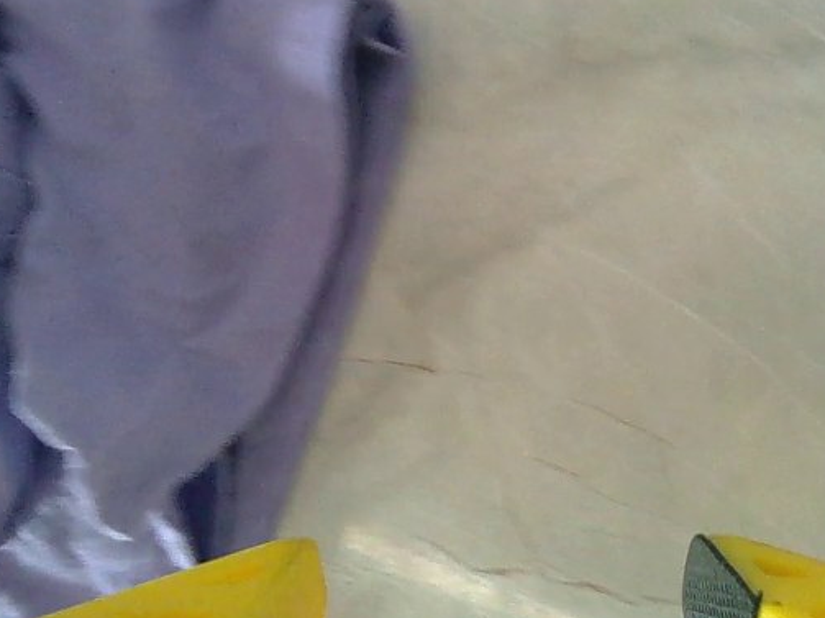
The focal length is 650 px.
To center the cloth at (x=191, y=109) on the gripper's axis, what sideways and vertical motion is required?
8.4 centimeters to the left, 4.9 centimeters up
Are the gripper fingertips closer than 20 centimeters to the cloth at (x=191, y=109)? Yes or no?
yes
